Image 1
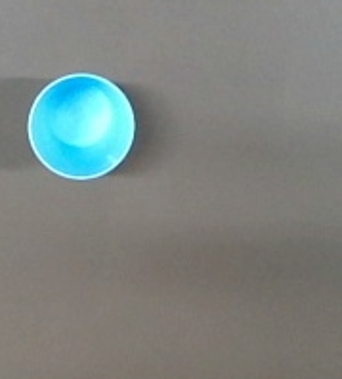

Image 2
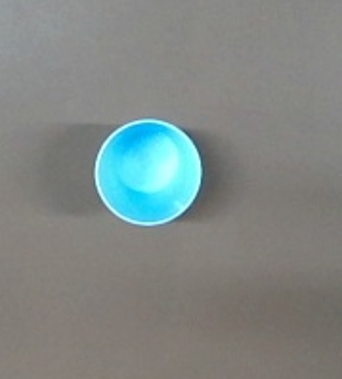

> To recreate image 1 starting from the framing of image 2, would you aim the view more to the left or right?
Right
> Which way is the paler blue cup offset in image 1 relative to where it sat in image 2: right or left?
Left
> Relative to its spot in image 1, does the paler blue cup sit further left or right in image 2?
Right
